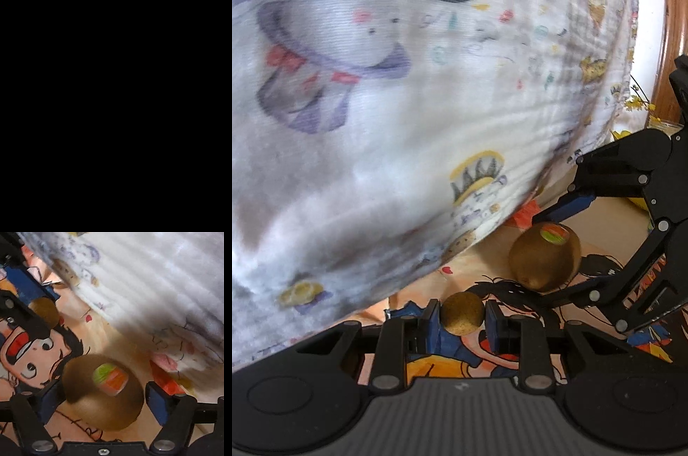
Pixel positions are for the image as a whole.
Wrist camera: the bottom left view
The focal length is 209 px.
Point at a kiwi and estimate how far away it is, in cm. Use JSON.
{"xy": [101, 393], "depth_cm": 11.9}
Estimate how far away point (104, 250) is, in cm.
10.9
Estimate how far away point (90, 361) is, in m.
0.132
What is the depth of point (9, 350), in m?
0.164
